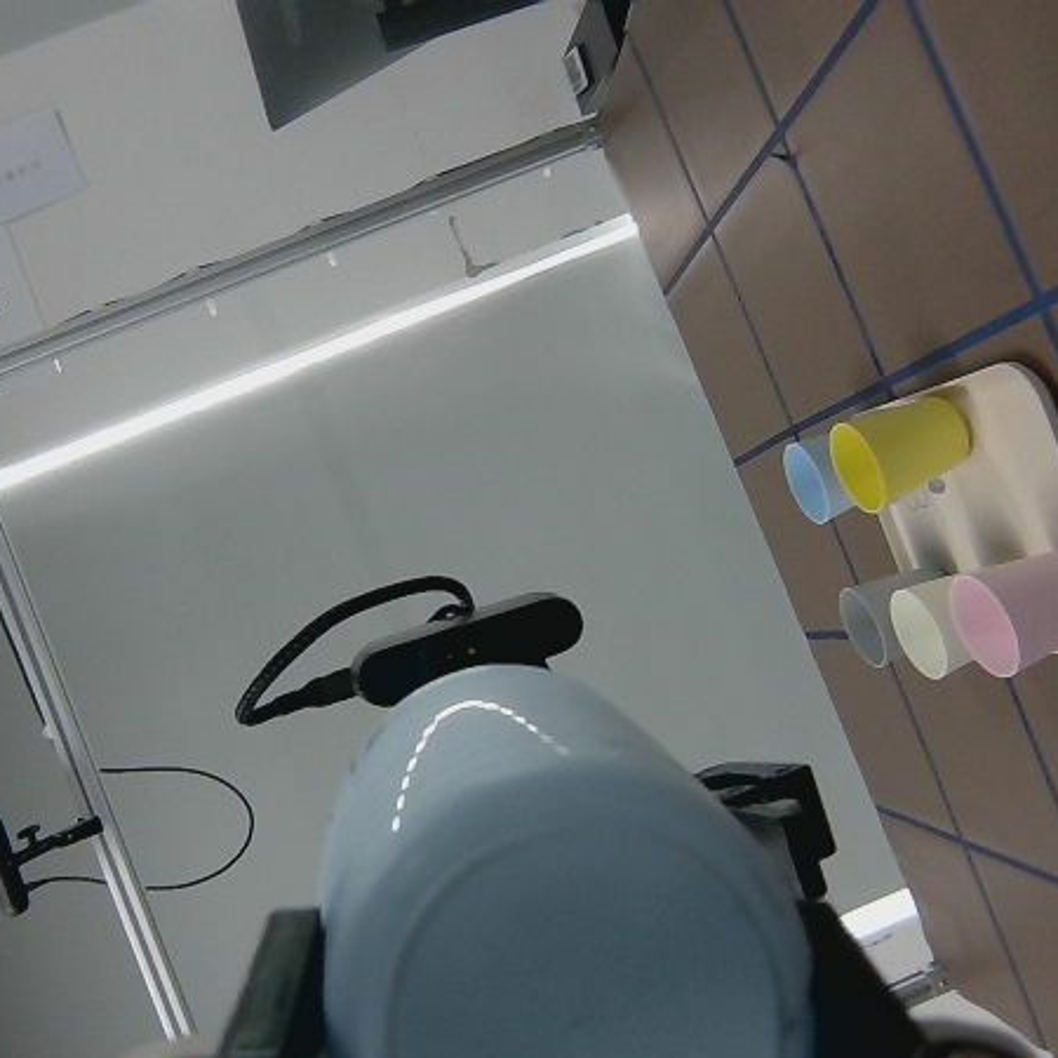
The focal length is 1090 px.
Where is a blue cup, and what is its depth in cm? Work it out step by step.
Pixel: (821, 494)
Opposite edges: (800, 442), (831, 518)
Size in pixels = √((831 − 800)² + (518 − 442)²) = 82 px
Physical size ≈ 7.3 cm
Distance = focal length × physical size / size in pixels = 1090 × 7.3 / 82 = 97.0 cm
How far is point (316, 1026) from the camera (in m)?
0.130
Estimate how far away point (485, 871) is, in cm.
12.6
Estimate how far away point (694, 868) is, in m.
0.128
